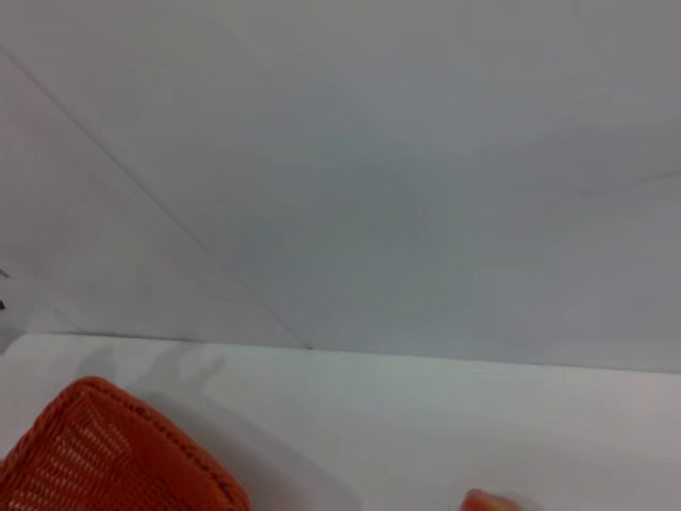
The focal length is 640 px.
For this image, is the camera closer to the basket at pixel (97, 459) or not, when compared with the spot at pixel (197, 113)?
No
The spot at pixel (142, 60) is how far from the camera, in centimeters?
33.9 cm
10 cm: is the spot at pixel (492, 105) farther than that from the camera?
Yes
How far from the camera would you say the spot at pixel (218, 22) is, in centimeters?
29.8 cm
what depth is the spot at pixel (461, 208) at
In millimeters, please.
341 mm
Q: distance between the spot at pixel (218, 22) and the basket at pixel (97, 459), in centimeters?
43.9 cm
